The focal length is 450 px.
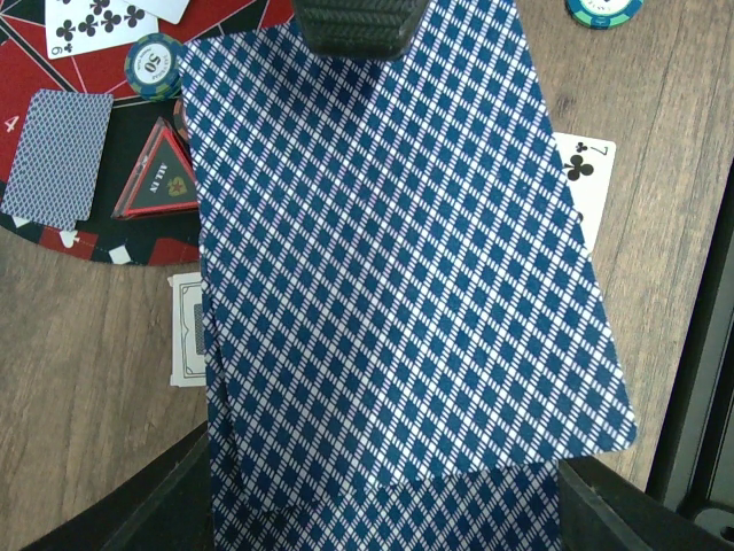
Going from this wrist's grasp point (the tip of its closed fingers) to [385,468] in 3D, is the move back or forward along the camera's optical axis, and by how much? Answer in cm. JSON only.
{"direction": "back", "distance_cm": 2.4}

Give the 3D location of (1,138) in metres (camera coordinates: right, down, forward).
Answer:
(-0.259, -0.099, 0.311)

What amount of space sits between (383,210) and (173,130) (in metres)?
0.259

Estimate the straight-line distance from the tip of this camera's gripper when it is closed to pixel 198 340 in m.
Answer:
0.185

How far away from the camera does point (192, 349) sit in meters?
0.253

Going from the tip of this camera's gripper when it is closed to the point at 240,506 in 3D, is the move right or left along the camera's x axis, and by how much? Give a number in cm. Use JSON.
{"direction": "left", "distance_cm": 2.2}

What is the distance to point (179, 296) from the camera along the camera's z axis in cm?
25.8

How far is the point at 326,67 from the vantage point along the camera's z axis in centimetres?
8.2

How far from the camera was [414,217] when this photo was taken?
0.245ft

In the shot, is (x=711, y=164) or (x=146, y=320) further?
(x=146, y=320)

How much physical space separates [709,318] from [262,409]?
241 millimetres

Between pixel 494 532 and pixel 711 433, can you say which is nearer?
pixel 494 532

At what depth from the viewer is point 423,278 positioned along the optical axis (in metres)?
0.073

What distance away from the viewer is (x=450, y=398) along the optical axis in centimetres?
7.0

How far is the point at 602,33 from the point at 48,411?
40.6cm

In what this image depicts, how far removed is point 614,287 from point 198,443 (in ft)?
0.730

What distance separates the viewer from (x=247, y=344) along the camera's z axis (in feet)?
0.243

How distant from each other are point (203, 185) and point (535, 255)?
58mm

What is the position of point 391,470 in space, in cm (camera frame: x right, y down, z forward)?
(0.3, 3.0, 7.1)

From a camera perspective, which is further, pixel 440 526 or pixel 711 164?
pixel 711 164

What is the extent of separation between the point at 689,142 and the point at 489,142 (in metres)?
0.220

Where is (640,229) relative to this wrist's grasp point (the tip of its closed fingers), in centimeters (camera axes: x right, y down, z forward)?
(14.0, -6.1, 13.8)

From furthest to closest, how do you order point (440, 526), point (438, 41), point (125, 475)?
point (125, 475)
point (438, 41)
point (440, 526)

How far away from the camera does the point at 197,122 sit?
81 mm

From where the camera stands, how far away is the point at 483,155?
75mm

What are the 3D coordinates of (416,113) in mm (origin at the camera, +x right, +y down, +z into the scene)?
(8, -29, 78)

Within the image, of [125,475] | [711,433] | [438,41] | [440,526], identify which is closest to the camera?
[440,526]
